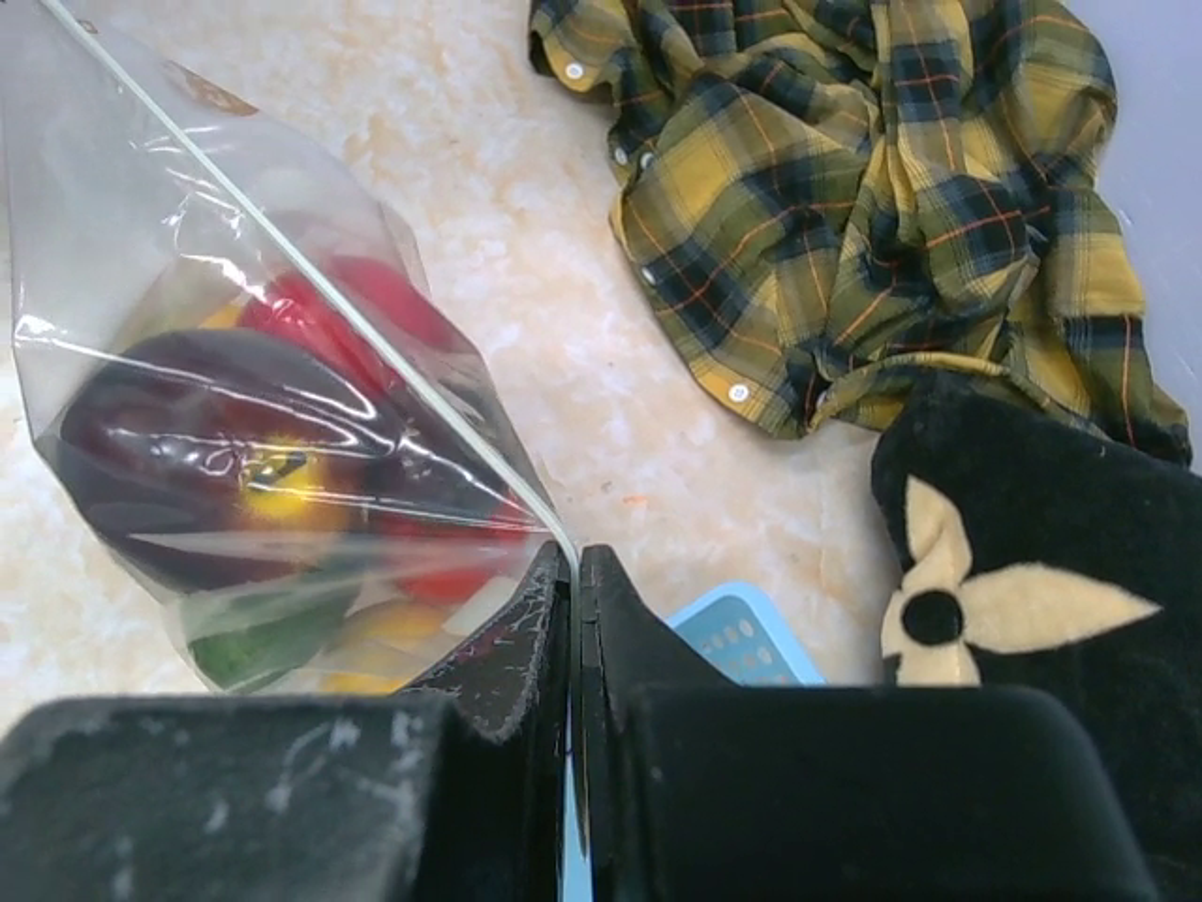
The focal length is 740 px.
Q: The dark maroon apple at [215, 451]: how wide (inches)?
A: 2.8 inches
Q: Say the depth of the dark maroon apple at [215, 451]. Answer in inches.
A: 6.9 inches
